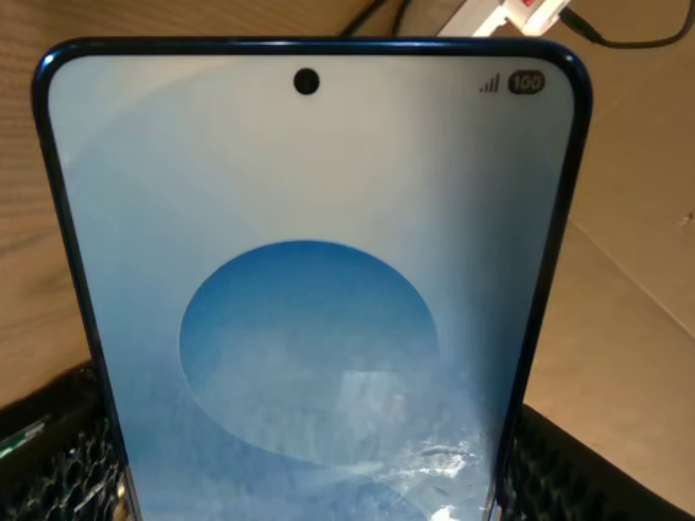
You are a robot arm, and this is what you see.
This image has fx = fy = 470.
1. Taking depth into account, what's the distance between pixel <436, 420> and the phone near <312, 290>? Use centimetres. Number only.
3.3
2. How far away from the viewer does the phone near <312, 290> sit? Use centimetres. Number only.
7.3
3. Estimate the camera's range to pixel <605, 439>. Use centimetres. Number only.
85.4
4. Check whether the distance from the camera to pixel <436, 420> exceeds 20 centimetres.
No.
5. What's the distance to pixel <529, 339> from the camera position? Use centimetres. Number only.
7.9
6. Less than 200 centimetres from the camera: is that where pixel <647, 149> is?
Yes.
